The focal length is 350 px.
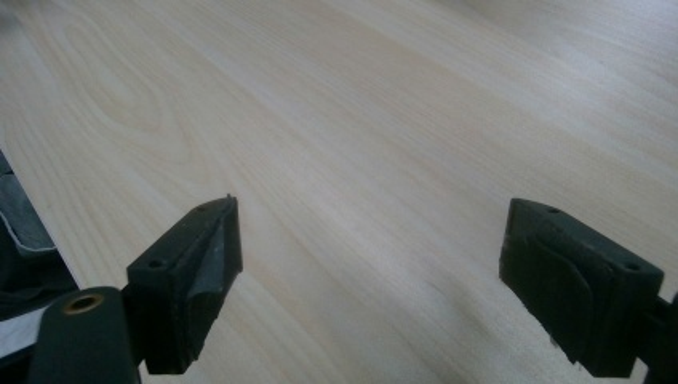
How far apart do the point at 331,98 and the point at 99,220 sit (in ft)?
0.396

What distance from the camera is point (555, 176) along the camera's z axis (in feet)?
0.479

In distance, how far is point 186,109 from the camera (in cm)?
18.1

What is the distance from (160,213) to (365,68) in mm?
124

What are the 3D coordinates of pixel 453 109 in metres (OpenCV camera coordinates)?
(0.056, -0.040, 0.168)

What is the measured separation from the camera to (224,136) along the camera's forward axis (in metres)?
0.170

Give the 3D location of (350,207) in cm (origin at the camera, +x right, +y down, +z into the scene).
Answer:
(0.5, 0.6, 14.6)

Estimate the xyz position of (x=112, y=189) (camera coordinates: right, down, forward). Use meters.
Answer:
(-0.104, -0.001, 0.160)

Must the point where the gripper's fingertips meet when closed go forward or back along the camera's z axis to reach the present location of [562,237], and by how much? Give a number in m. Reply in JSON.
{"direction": "back", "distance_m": 0.039}

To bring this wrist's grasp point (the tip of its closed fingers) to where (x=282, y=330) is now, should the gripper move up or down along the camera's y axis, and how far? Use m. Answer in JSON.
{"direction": "down", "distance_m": 0.043}

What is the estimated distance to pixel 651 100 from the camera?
0.530ft

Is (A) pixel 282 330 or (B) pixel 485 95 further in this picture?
(B) pixel 485 95

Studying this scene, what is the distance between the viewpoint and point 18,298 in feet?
0.734

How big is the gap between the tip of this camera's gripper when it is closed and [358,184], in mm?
40

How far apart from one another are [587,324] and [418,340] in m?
0.061

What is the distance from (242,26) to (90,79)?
3.67 inches

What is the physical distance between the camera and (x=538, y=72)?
0.176 meters

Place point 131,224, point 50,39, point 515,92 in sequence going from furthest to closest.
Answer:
1. point 50,39
2. point 515,92
3. point 131,224

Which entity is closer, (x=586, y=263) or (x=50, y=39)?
(x=586, y=263)

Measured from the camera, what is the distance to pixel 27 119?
18.7cm

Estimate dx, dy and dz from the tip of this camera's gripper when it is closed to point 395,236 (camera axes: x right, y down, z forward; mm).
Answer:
(14, 11, 25)

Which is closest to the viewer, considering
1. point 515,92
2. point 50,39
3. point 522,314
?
point 522,314

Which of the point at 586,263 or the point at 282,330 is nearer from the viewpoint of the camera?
the point at 586,263

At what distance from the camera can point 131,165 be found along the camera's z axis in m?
0.166

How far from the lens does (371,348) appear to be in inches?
4.67

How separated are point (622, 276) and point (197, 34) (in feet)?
0.766

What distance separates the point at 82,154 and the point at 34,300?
127 millimetres
